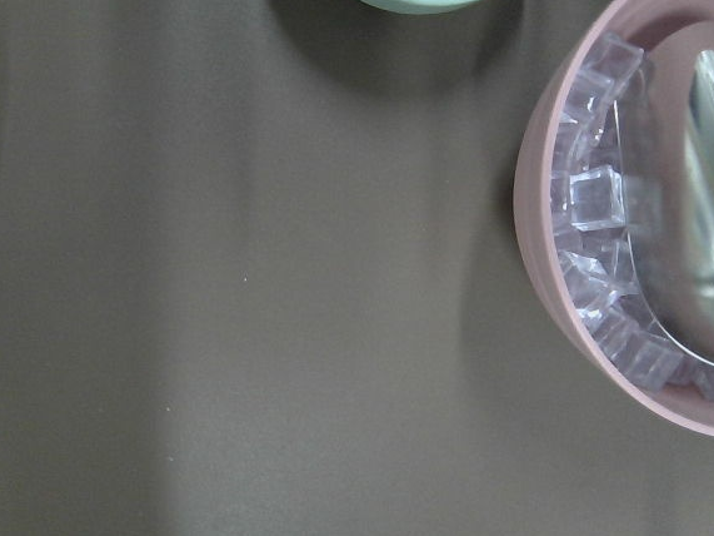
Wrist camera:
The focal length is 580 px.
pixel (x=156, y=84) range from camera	28.2 centimeters.
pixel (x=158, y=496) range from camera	29.0 centimeters.
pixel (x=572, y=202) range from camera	25.7 centimeters.
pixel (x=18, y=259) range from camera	27.5 centimeters.
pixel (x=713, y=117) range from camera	24.2 centimeters.
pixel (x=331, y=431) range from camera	30.3 centimeters.
